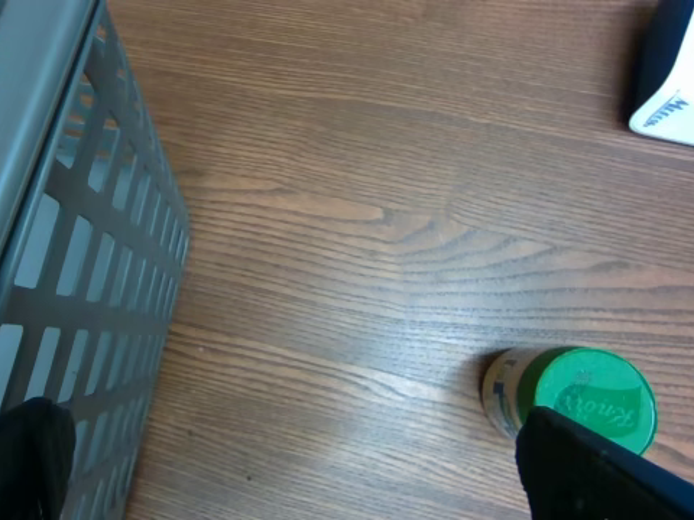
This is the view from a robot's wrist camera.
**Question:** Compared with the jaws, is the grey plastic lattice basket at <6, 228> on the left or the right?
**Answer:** Left.

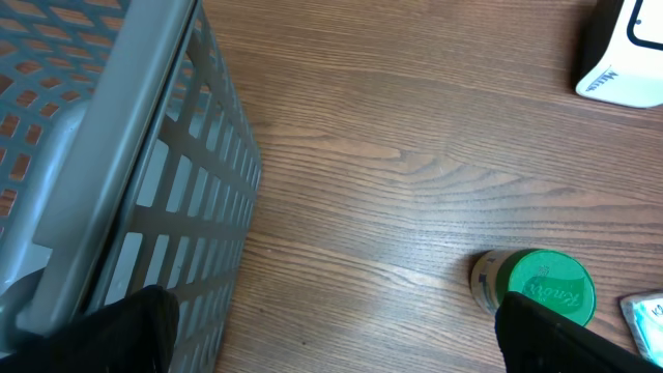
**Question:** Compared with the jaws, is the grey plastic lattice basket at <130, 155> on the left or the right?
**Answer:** Left.

